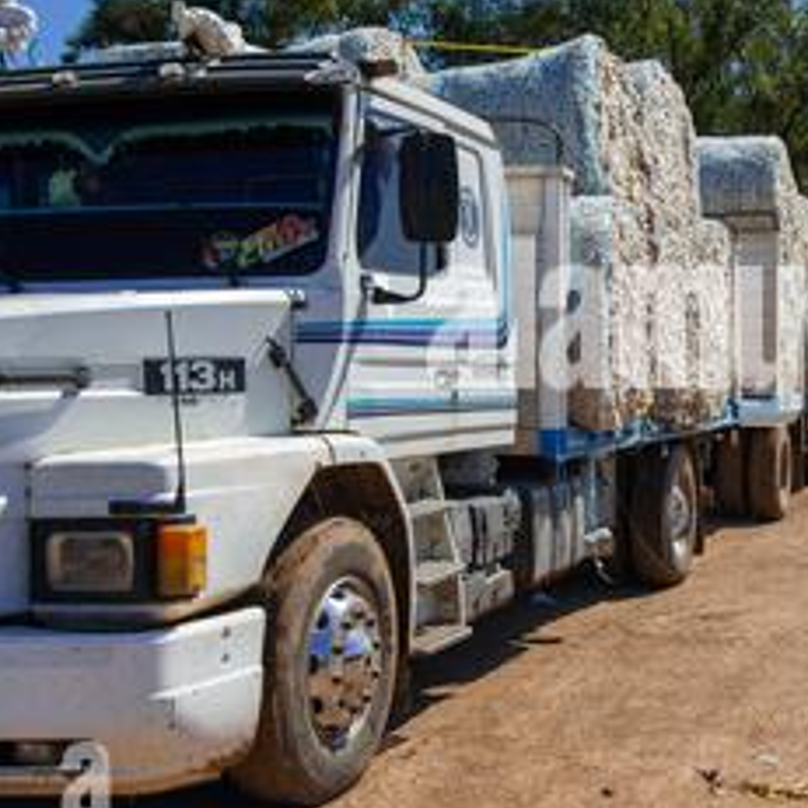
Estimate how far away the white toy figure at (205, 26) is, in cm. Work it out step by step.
Edge pixels: (170, 9), (249, 48)
Physical span ≈ 36.0 cm
Span in the image = sqrt((249 - 170)^2 + (48 - 9)^2) = 88 px
Focal length ≈ 1420 px
Distance from the camera = focal length * physical span / span in the image = 1420 * 36.0 / 88 = 580.9 cm
